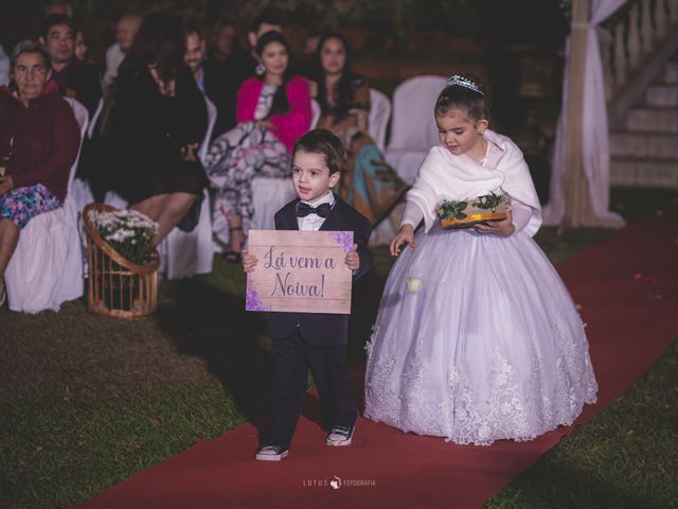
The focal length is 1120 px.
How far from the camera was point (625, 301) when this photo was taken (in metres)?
7.27

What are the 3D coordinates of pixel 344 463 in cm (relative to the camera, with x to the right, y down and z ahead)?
(2, 78, 420)

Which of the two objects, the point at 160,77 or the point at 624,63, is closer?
the point at 160,77

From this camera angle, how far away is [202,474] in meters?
4.07

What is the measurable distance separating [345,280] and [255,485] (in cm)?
80

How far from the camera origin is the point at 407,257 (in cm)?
481

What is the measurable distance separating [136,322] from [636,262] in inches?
159

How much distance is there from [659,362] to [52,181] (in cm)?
371

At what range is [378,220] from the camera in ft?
29.1

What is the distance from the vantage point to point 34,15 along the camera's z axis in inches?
604

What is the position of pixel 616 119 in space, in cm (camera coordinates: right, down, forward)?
(354, -173, 1434)

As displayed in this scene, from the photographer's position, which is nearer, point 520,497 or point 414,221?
point 520,497

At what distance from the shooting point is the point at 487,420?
4.44 m

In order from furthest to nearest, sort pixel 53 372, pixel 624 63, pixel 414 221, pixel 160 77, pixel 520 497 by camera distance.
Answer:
pixel 624 63 > pixel 160 77 > pixel 53 372 > pixel 414 221 > pixel 520 497

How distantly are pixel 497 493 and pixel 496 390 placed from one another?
1.97 ft

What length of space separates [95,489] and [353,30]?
38.9 ft

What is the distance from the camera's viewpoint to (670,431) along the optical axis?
182 inches

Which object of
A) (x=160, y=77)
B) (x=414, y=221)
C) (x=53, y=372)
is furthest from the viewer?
(x=160, y=77)

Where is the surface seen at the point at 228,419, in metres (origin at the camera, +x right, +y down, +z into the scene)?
(-0.47, 0.70, 4.75)

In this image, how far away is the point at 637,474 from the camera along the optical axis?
4.11 meters

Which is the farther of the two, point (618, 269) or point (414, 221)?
point (618, 269)

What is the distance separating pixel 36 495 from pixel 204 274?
13.9 ft

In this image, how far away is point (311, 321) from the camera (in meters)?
4.23
